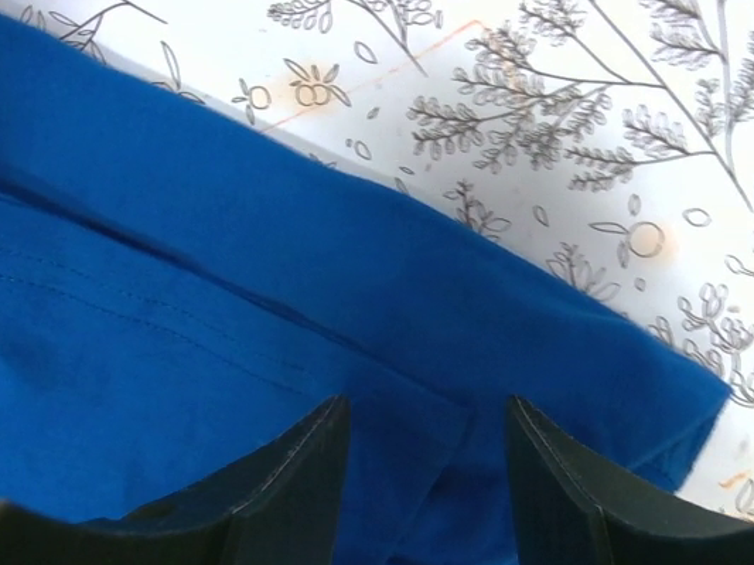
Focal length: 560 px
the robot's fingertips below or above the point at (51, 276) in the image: below
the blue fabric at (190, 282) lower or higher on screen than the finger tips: higher
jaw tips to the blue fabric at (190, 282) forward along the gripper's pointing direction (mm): 27
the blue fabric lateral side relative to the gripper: left
